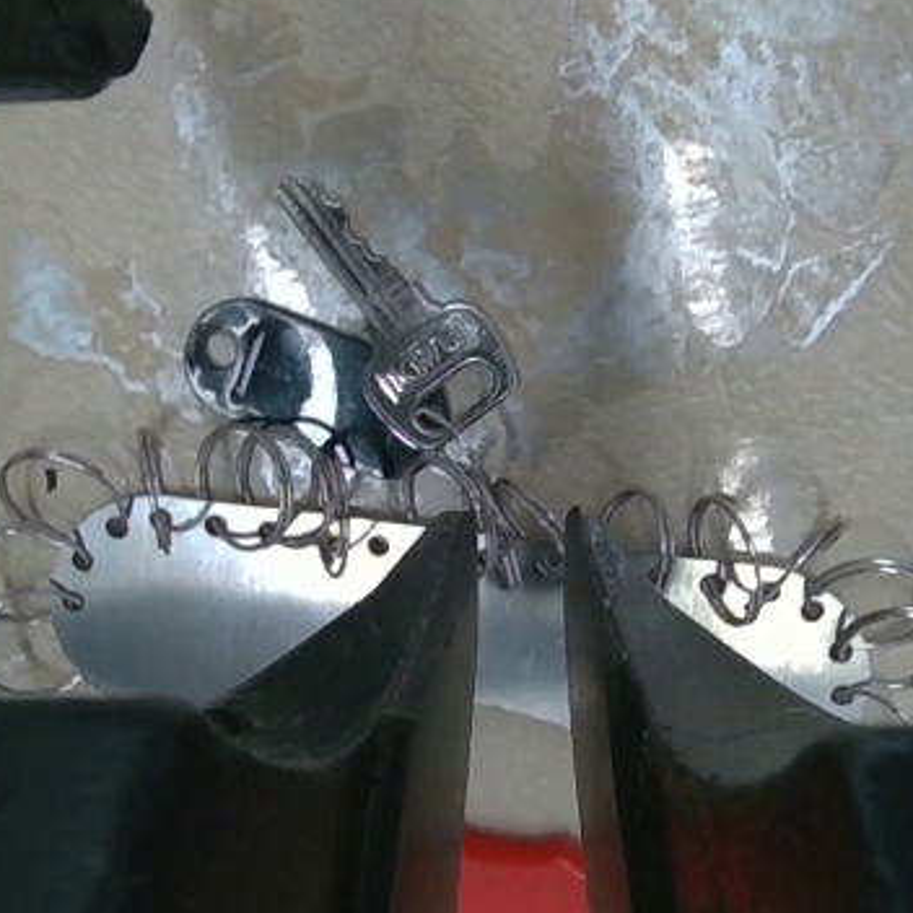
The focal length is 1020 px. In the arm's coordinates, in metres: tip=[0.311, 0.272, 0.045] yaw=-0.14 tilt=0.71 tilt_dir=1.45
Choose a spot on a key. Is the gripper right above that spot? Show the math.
Key: at (429, 343)
Spot straight below the gripper: (523, 477)
Offset right in the picture ≈ -0.017 m
Offset up in the picture ≈ 0.024 m
Picture right, in the arm's axes = (cos(yaw), sin(yaw)) = (cos(-0.14), sin(-0.14)) = (0.990, -0.140)
Picture up, in the arm's axes = (-sin(yaw), cos(yaw)) = (0.140, 0.990)
Move = offset right × picture right + offset up × picture up = -0.017 × (0.990, -0.140) + 0.024 × (0.140, 0.990) = (-0.013, 0.026) m
Target = tip + move = (0.311, 0.272) + (-0.013, 0.026) = (0.298, 0.298) m
Length of the move = √((-0.013)² + 0.026²) = 0.029 m
Lined up (within 0.02 m)? 0.029 ≥ 0.02, so no
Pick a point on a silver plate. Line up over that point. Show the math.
Silver plate: at (185, 621)
Spot straight below the gripper: (523, 477)
Offset right in the picture ≈ -0.064 m
Offset up in the picture ≈ -0.028 m
Picture right, in the arm's axes = (cos(yaw), sin(yaw)) = (cos(-0.14), sin(-0.14)) = (0.990, -0.140)
Picture up, in the arm's axes = (-sin(yaw), cos(yaw)) = (0.140, 0.990)
Move = offset right × picture right + offset up × picture up = -0.064 × (0.990, -0.140) + (-0.028) × (0.140, 0.990) = (-0.067, -0.019) m
Target = tip + move = (0.311, 0.272) + (-0.067, -0.019) = (0.244, 0.253) m
Length of the move = √((-0.067)² + (-0.019)²) = 0.070 m
Already lined up (within 0.02 m)? 0.070 ≥ 0.02, so no
